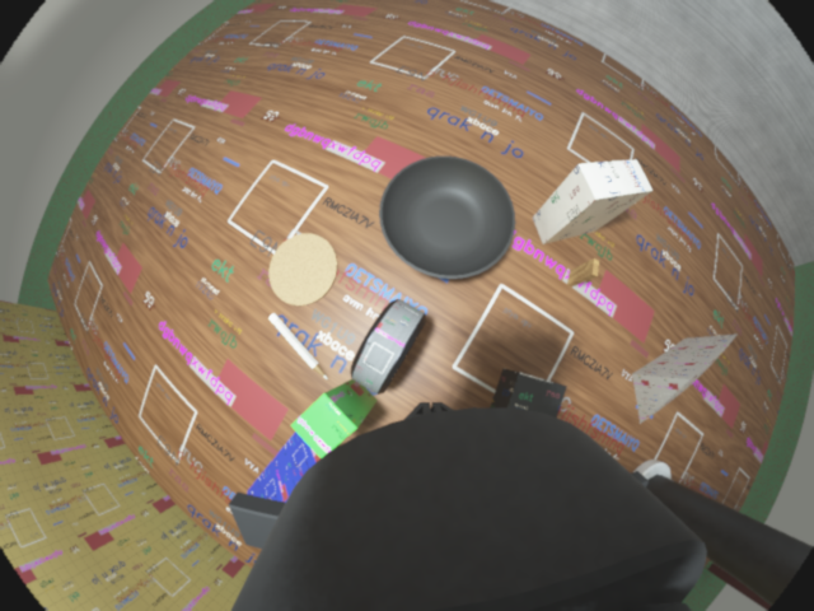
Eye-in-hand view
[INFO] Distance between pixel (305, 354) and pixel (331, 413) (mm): 123
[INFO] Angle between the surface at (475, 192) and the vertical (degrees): 53
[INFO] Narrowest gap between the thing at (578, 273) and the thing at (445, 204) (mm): 86
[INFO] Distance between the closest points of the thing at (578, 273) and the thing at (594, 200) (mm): 39
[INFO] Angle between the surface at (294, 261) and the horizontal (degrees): 0
